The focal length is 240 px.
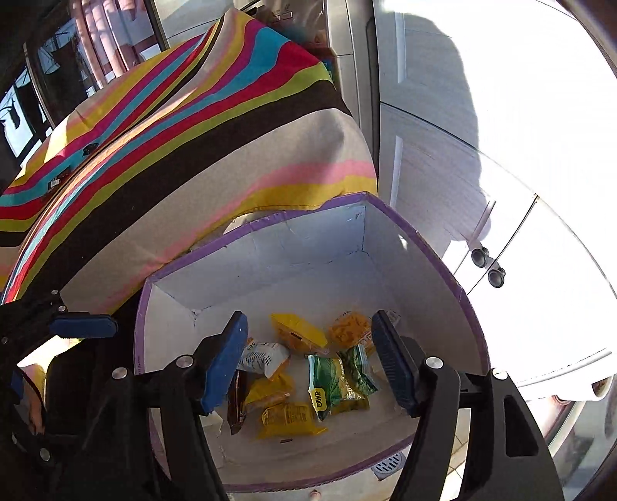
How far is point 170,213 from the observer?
0.187 meters

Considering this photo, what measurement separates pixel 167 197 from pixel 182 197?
0.044 feet

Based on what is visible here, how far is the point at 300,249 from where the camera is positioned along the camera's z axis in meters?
0.310

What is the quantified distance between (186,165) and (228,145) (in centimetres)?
4.0

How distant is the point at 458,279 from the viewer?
338mm

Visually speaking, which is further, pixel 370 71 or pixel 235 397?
pixel 370 71

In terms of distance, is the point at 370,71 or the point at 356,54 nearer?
the point at 356,54

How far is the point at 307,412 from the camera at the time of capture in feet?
0.677

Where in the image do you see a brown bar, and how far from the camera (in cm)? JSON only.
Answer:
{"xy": [236, 401], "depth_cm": 22.5}

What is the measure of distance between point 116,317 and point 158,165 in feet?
0.762

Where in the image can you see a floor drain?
(390, 463)

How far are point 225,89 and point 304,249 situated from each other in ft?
0.873

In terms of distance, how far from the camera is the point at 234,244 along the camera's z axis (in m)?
0.268

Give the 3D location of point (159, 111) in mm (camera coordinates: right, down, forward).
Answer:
(-290, -280, 328)

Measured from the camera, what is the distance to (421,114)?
245mm

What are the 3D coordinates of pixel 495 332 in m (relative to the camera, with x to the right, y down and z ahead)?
(0.301, 0.124, 0.283)

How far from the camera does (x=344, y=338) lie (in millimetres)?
249

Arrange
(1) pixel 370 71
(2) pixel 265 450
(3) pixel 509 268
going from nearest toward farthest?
(2) pixel 265 450, (3) pixel 509 268, (1) pixel 370 71

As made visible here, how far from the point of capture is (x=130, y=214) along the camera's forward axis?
162 millimetres

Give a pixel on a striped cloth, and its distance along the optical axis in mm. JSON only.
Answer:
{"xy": [174, 127], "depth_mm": 221}
